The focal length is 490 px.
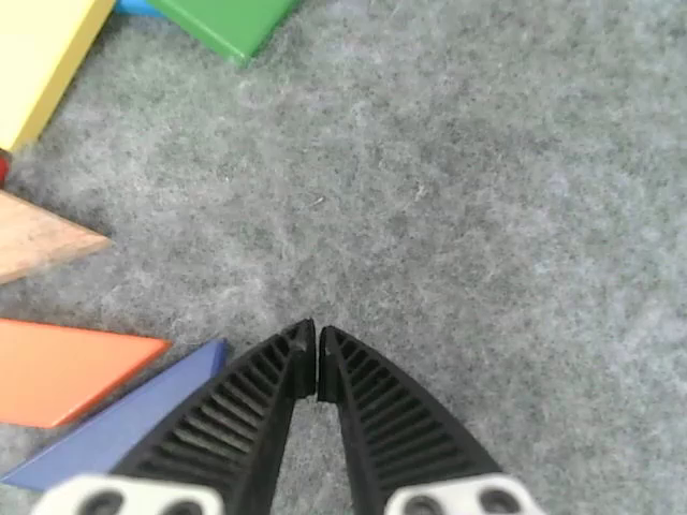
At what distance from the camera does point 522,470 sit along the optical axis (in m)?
0.131

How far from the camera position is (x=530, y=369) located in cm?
13.2

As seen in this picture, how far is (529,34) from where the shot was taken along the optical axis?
0.140 m

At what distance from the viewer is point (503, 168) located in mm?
137

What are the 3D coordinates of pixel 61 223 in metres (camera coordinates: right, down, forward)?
(-0.074, -0.008, 0.130)

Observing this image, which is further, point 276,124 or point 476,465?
point 276,124

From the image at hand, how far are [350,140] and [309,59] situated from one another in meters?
0.026

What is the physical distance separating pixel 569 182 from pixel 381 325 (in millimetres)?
66

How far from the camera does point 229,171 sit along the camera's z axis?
13.7cm

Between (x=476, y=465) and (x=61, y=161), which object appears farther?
(x=61, y=161)

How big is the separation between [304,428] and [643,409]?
0.091m

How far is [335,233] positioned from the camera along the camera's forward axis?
0.135m

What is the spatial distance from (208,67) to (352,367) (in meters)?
0.093

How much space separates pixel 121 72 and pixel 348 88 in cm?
6.4

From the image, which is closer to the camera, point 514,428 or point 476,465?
point 476,465

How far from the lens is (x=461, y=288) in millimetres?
134

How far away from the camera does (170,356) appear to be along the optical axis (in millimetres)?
132

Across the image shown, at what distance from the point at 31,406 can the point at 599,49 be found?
181mm

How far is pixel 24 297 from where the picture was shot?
5.27 inches

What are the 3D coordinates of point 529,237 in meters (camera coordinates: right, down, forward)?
(0.053, -0.004, 0.135)

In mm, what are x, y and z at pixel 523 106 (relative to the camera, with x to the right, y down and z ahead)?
(52, -41, 138)
